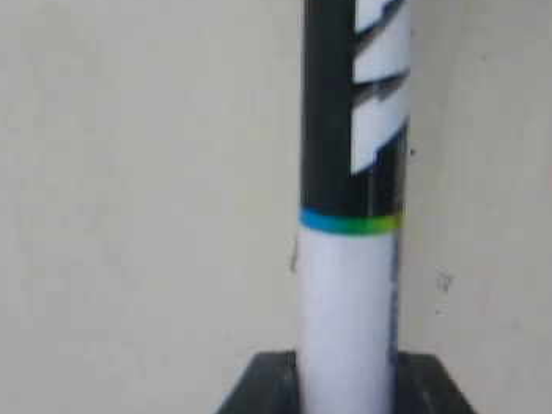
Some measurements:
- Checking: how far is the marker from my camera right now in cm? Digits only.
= 9.8
